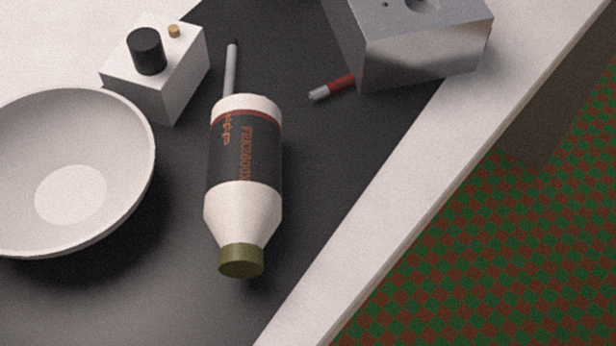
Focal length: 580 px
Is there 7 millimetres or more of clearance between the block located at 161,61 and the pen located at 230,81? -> Yes
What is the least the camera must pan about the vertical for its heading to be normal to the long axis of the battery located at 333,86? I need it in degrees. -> 31
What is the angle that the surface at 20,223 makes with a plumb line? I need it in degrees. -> 57
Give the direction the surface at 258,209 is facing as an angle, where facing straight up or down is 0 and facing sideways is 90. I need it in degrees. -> 42
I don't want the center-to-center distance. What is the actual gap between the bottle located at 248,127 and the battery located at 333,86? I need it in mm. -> 46
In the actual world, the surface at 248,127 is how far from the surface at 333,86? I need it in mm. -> 113
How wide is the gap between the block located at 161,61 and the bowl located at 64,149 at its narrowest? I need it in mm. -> 13
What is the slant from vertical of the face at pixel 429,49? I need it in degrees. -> 0
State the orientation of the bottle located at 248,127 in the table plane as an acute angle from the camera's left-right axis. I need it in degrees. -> 88
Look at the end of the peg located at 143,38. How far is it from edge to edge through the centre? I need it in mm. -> 26
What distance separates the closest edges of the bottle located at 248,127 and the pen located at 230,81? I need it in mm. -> 14
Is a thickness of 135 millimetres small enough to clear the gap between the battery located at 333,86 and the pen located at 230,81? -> No
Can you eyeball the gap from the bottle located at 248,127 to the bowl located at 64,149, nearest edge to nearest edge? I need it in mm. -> 38
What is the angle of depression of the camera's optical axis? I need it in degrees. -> 57
